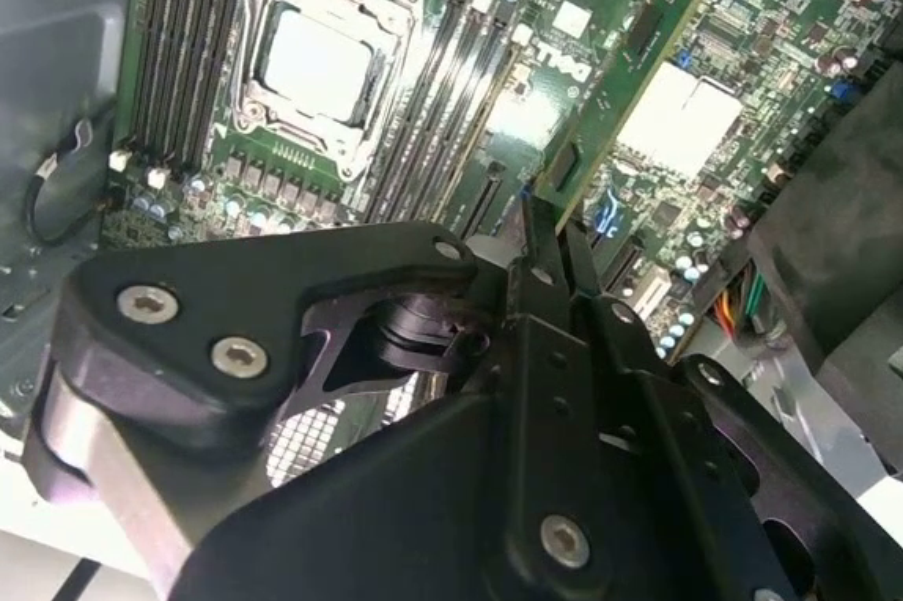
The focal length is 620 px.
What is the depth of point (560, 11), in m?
0.27
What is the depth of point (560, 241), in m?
0.15
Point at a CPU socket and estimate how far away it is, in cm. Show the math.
Position in the image: (326, 46)
Edge pixels: (244, 17), (398, 88)
Apparent span = √((398 - 244)² + (88 - 17)²) = 170 px
Real span ≈ 7.5 cm
Depth = focal length · real span / apparent span = 620 · 7.5 / 170 = 27.4 cm
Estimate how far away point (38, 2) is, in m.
0.24
